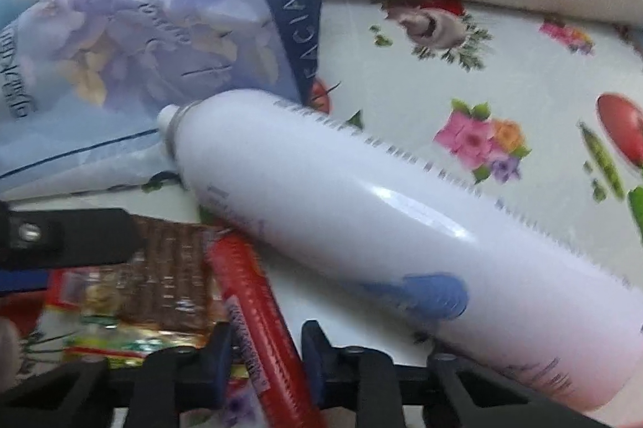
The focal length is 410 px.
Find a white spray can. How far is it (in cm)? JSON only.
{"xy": [396, 236], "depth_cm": 13.5}
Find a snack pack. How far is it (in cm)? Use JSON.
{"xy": [169, 253], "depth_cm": 17.1}
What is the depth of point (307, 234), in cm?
15.0
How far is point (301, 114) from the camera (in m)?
0.157
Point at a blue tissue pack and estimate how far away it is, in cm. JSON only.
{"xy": [158, 32], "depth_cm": 17.4}
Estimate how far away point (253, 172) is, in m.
0.154
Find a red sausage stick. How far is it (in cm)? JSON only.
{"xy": [252, 292], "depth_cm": 14.9}
